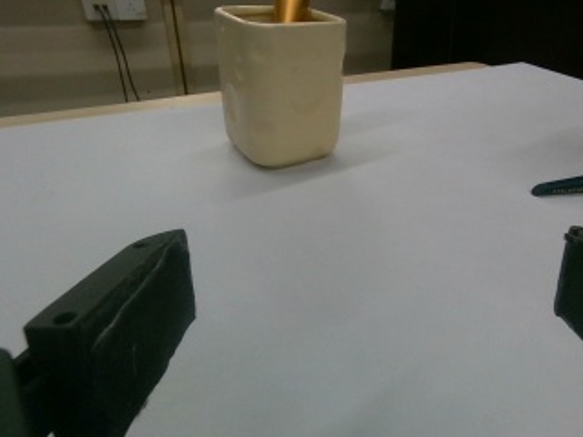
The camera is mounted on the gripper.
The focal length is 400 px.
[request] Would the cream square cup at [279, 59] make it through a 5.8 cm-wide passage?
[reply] nope
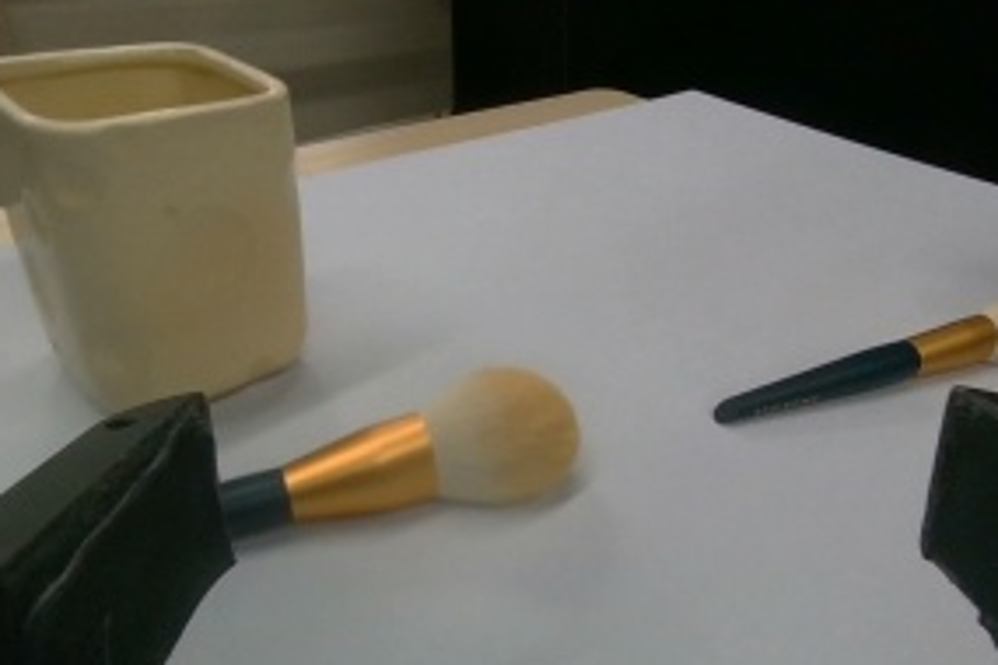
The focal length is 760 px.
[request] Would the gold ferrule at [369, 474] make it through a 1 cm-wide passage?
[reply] nope
